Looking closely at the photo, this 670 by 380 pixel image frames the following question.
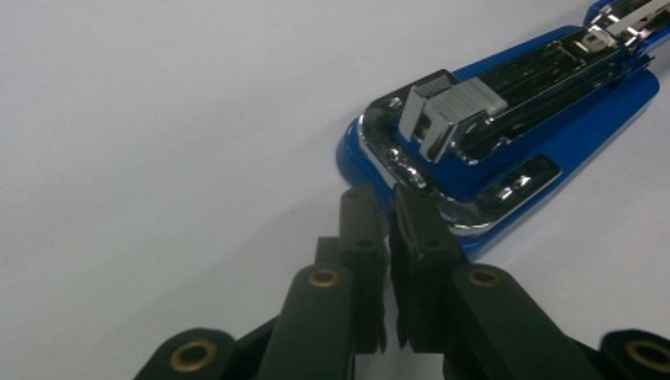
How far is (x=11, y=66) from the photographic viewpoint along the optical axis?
136 millimetres

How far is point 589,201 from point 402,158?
74 mm

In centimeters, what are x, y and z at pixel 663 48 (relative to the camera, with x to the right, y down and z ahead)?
(16.3, -7.0, 18.6)

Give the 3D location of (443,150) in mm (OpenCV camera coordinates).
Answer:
(27, -10, 97)

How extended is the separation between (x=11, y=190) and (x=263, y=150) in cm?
7.2

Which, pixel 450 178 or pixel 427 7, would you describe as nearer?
pixel 450 178

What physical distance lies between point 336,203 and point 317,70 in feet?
0.197

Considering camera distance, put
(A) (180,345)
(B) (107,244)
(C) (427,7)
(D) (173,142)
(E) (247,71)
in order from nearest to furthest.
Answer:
1. (A) (180,345)
2. (B) (107,244)
3. (D) (173,142)
4. (E) (247,71)
5. (C) (427,7)

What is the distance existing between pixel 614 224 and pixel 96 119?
0.574ft

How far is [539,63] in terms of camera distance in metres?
0.118

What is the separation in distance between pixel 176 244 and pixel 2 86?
0.284ft

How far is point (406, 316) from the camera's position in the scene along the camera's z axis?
3.00 inches

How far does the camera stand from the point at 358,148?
0.119 meters

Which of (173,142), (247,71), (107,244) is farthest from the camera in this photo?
(247,71)

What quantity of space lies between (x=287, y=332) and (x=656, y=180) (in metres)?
0.153

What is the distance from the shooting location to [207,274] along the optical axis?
10.4cm

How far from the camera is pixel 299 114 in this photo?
5.42 inches

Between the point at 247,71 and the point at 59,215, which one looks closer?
the point at 59,215

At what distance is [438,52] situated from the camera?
0.542 feet

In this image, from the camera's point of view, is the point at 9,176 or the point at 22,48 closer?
the point at 9,176

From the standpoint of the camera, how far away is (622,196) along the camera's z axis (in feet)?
0.437

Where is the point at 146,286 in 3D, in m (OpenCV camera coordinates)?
(-0.049, 0.025, 0.100)

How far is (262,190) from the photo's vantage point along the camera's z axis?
4.70 inches
